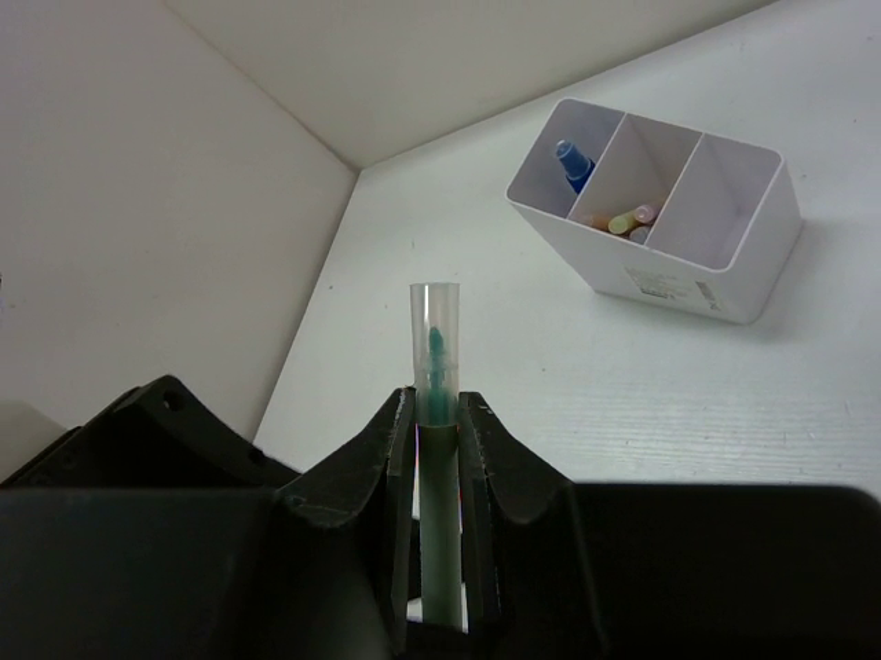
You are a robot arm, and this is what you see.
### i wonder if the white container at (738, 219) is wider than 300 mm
no

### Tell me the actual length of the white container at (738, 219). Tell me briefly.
About 194 mm, I think.

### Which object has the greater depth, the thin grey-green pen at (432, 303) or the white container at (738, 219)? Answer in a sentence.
I'd go with the white container.

